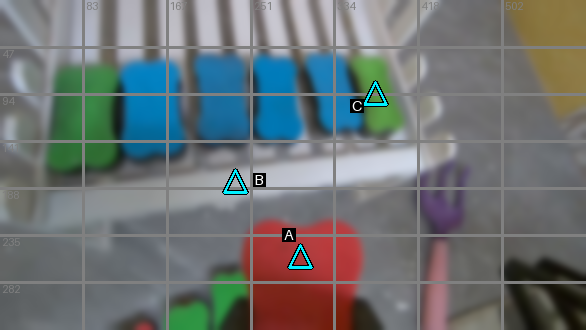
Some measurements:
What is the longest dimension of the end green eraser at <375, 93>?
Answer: 6.9 centimetres
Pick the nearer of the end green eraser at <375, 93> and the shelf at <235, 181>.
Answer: the shelf
